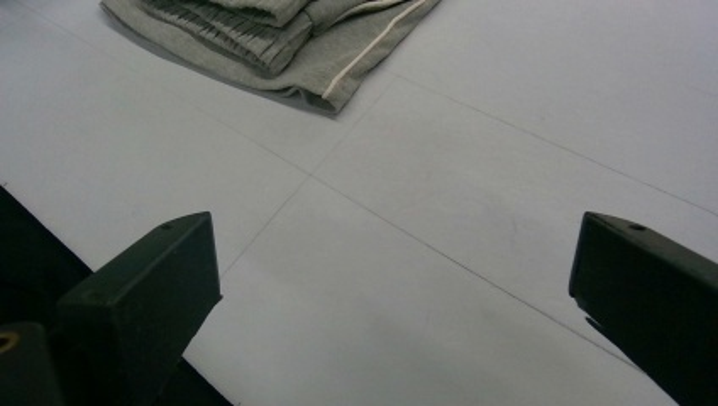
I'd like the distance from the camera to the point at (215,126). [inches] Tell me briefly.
The point at (215,126) has a depth from the camera of 9.2 inches.
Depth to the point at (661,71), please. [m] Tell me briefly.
The point at (661,71) sits 0.226 metres from the camera.
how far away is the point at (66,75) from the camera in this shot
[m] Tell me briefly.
The point at (66,75) appears at a camera distance of 0.266 metres.
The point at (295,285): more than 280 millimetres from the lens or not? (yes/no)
no
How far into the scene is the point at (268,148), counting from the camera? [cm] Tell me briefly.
From where the picture was taken, the point at (268,148) is about 22.1 centimetres away.
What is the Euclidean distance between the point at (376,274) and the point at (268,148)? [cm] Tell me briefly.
Straight-line distance, the point at (376,274) to the point at (268,148): 10.2 centimetres.
